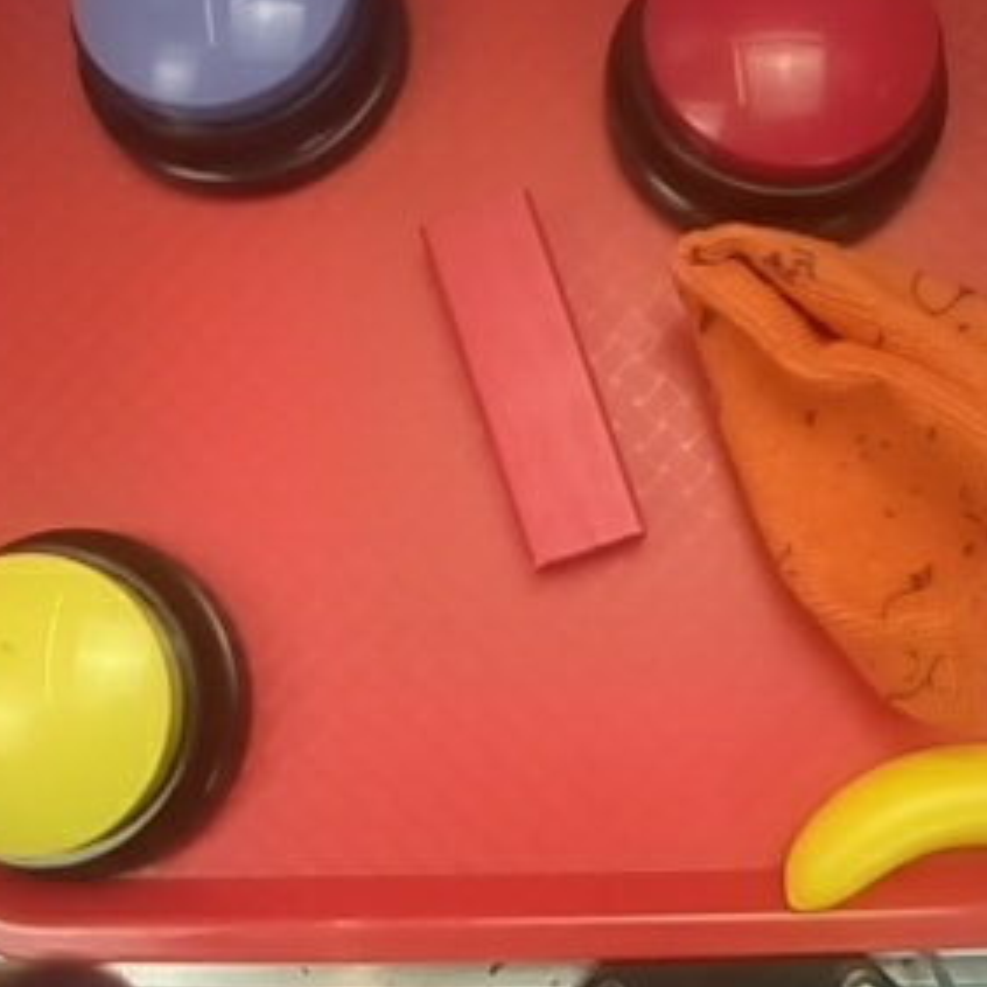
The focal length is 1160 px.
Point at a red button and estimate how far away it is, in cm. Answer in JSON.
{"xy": [792, 33], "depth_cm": 26.8}
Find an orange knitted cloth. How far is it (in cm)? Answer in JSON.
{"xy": [901, 418], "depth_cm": 25.3}
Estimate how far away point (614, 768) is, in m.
0.291
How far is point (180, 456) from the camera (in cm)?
29.5
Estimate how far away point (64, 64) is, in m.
0.305
